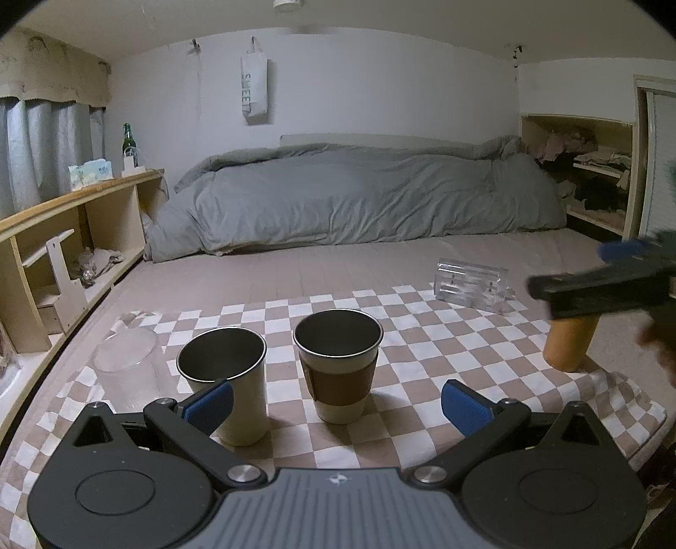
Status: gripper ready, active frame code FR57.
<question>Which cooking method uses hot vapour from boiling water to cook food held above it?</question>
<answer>Steaming</answer>
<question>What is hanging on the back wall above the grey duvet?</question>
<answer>A white bag</answer>
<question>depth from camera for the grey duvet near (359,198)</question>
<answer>approx. 111.1 cm</answer>
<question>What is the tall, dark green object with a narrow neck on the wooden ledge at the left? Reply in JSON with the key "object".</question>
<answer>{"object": "bottle"}</answer>
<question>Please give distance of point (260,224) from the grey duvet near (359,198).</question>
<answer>approx. 37.4 cm</answer>
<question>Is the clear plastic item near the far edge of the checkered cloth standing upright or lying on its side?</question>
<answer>It is lying on its side.</answer>
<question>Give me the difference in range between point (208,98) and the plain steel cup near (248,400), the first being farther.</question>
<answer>approx. 83.6 cm</answer>
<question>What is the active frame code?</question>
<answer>The active frame code is FR57.</answer>
